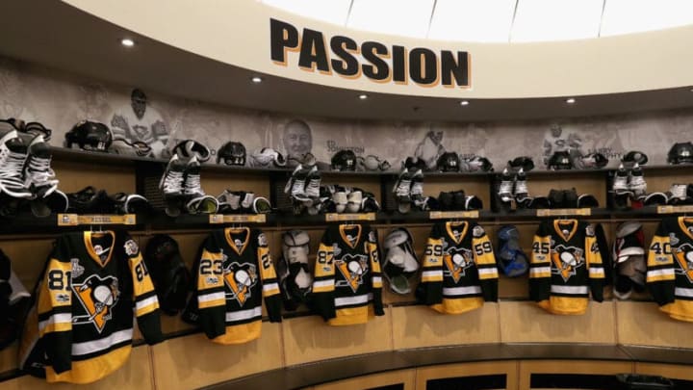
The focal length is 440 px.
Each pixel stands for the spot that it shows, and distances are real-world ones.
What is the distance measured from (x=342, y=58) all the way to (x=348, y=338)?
2.42 m

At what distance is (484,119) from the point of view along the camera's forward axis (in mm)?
4727

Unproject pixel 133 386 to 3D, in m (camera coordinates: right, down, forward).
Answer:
(-1.40, 1.26, 2.91)

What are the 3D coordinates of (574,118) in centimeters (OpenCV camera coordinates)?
(243, -81, 473)

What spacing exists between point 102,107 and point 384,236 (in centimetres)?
262

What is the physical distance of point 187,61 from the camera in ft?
9.12

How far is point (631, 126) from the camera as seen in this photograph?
4.58m

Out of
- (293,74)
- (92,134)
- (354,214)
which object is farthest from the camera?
(354,214)

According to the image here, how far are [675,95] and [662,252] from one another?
139 centimetres

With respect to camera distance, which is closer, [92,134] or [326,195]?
[92,134]

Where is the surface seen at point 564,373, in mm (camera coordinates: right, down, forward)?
(1899, 1551, 3855)

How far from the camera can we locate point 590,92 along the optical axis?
3770 millimetres

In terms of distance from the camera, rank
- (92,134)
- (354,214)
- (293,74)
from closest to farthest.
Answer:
(92,134)
(293,74)
(354,214)

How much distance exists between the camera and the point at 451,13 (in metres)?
4.27

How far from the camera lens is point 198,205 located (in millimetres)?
2971

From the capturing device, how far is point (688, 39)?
3.64 m

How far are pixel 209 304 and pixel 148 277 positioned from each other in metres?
0.48

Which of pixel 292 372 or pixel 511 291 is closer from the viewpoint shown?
pixel 292 372

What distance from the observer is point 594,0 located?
4.29 meters

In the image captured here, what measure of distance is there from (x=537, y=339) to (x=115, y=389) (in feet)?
12.2

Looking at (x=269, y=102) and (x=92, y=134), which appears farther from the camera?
(x=269, y=102)

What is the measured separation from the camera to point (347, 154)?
12.8 feet

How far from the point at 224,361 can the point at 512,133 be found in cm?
364
